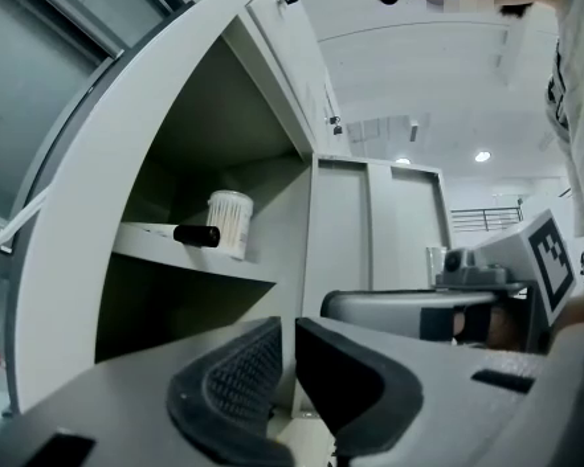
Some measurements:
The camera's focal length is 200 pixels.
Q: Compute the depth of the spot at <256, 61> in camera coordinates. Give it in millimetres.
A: 179 millimetres
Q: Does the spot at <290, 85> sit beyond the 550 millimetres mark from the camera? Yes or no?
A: No
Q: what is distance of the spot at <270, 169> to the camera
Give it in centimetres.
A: 39.3 centimetres
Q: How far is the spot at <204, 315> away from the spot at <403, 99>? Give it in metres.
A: 2.212 metres
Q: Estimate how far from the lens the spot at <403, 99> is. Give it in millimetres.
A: 1526 millimetres
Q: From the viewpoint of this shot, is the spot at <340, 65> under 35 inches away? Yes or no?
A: No
